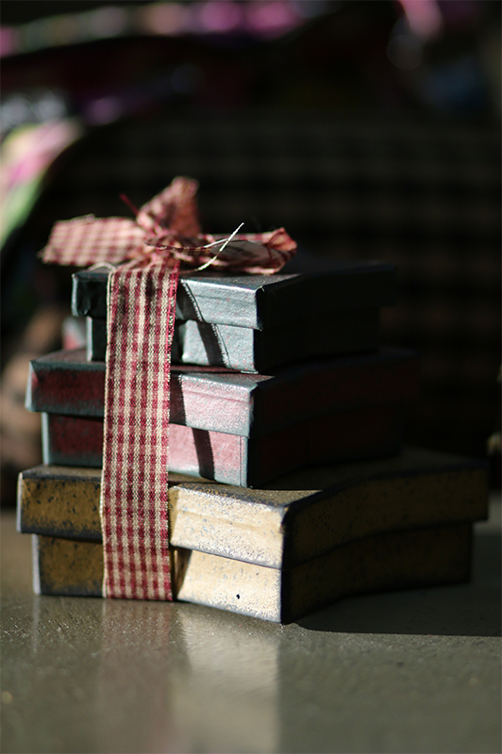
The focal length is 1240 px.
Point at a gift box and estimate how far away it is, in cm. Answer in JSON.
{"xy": [275, 532], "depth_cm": 25.9}
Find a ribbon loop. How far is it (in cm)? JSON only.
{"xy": [147, 364], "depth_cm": 27.2}
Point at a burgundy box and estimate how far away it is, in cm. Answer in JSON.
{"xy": [239, 414], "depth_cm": 26.2}
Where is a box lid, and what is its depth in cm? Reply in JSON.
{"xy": [275, 508], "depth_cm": 25.9}
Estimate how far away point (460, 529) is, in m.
0.300
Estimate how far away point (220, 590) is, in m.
0.273
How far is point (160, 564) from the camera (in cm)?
27.6
